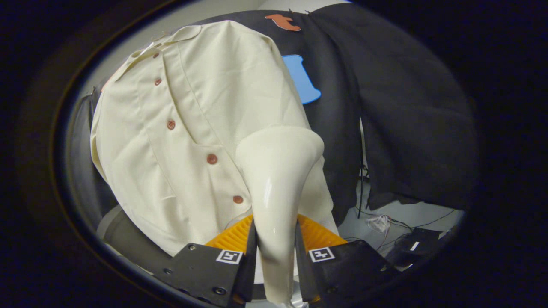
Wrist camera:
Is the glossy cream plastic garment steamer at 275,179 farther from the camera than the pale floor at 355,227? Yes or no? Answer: no
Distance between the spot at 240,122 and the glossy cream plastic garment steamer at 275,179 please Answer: 12.1 cm
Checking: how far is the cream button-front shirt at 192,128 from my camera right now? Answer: 16.2 cm
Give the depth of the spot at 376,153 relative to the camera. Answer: 81.1 cm
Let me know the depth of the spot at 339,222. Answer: 109.8 cm
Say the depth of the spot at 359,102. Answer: 67.8 cm
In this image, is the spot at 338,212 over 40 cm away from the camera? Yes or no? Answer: yes
